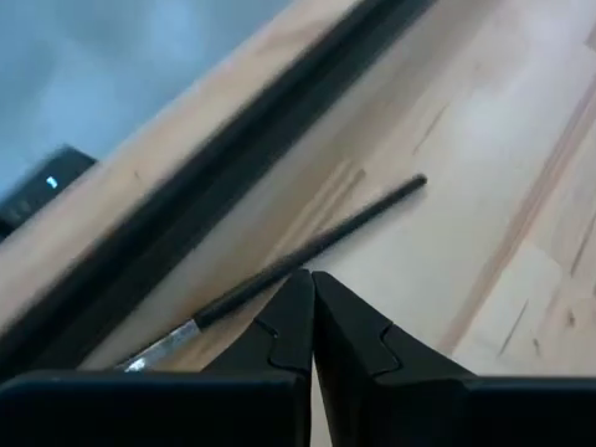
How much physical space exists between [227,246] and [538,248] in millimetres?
128

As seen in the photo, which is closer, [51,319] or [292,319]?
[292,319]

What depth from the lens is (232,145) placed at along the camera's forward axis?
135 millimetres

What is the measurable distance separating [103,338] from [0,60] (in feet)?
3.96

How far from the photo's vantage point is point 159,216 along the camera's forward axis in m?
0.12

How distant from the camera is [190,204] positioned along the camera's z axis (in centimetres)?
12.9

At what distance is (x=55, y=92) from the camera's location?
100.0cm

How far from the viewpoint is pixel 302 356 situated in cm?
6.3

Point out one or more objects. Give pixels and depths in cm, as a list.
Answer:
- thin dark paintbrush (365, 212): 15.5 cm

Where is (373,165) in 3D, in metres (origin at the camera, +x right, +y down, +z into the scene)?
(0.030, -0.023, 0.162)

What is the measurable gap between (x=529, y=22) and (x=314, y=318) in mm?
205

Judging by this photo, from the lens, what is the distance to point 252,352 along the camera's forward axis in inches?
2.51

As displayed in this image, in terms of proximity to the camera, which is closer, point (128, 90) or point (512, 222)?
point (512, 222)

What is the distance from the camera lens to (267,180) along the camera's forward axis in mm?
149

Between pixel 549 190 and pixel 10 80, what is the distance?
1214 mm

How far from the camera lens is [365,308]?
8.2 centimetres

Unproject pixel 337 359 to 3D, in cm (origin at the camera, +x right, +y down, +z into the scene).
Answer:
(0.7, 2.6, 7.7)

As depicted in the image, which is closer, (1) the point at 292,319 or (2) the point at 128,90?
(1) the point at 292,319
